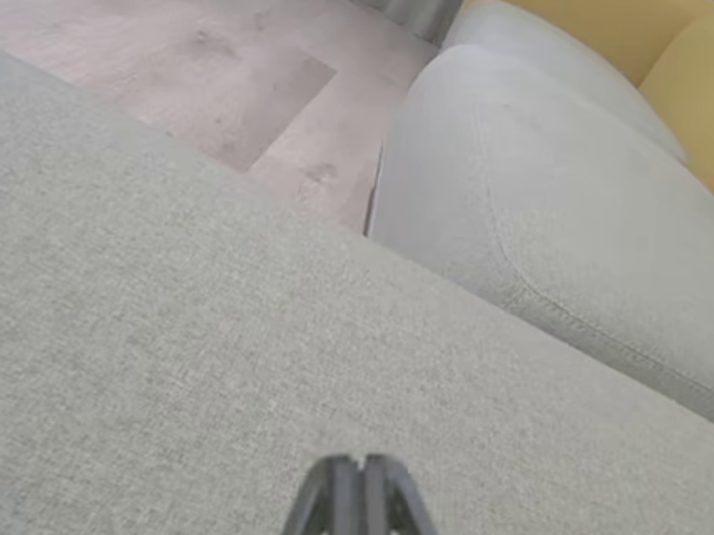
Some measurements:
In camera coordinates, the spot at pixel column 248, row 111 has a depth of 68.6in.
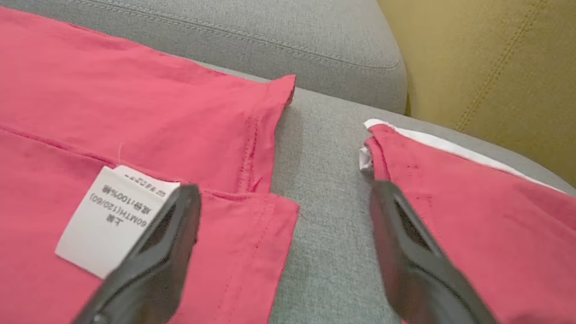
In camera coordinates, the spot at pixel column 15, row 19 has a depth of 10.5in.
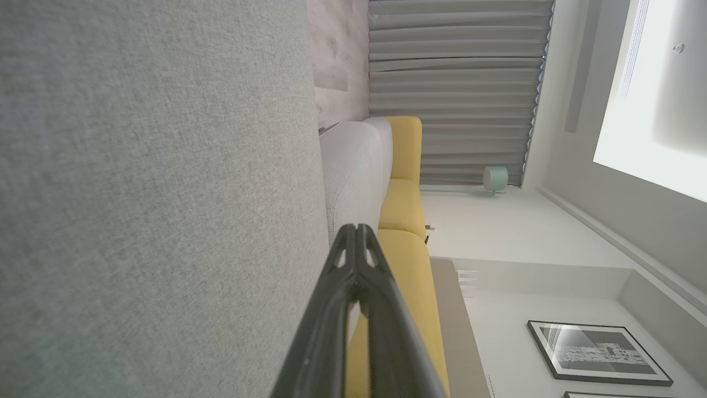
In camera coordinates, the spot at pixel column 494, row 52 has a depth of 120.4in.
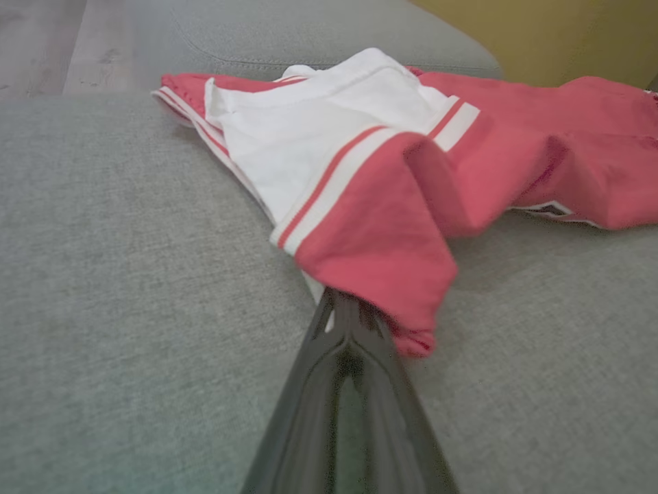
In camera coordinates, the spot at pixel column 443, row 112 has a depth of 6.8in.
